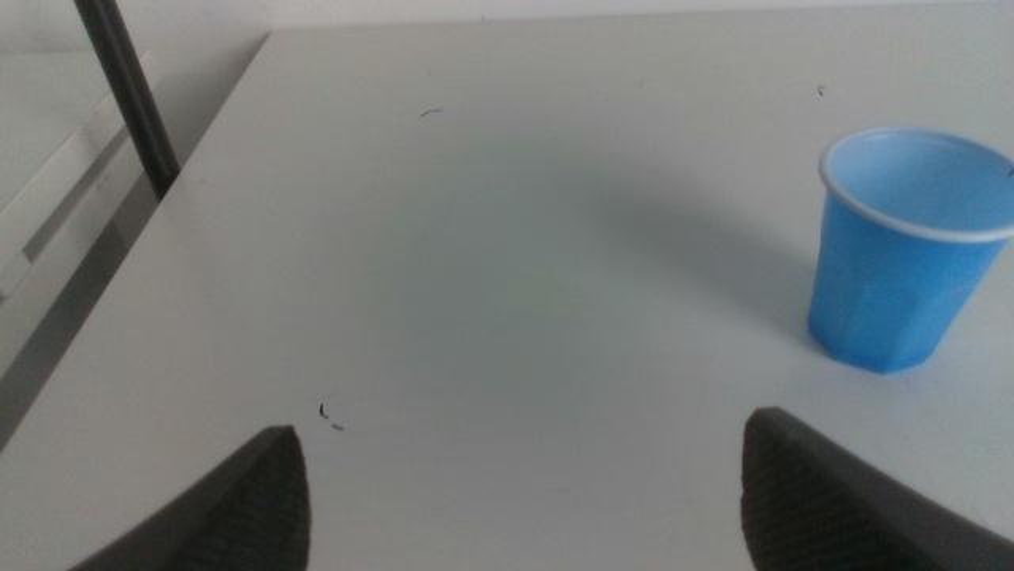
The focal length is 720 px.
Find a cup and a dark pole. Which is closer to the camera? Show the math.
Cup: at (910, 246), depth ≈ 24.1 cm
Dark pole: at (129, 88), depth ≈ 39.2 cm
Comparison: 24.1 < 39.2
Closer: cup
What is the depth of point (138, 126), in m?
0.405
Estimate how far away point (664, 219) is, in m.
0.374
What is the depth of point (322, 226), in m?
0.388
